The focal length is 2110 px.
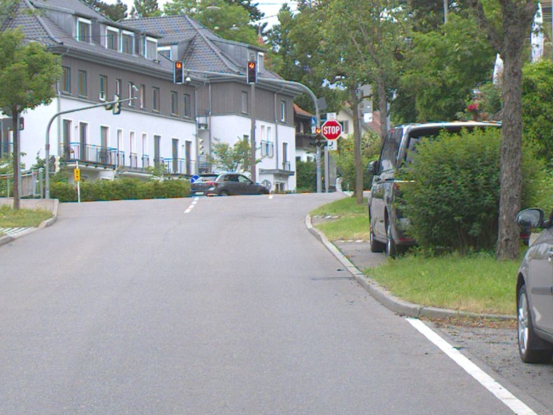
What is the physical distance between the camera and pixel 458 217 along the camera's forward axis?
24.8 m

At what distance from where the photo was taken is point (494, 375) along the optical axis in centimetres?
1467

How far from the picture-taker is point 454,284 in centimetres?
2133

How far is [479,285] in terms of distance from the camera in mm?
20562

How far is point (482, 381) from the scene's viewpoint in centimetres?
1423

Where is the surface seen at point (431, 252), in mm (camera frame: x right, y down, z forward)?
(1851, 534, 25325)

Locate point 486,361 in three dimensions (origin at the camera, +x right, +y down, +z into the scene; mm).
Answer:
(1556, 1131, 15664)

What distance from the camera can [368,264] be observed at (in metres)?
28.7

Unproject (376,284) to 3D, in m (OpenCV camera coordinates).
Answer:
(1.17, 0.90, 24.74)

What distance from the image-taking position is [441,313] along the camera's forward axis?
19.2 meters

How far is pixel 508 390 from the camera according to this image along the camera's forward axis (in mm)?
13790

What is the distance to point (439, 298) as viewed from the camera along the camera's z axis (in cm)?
2015

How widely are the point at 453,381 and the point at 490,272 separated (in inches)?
301
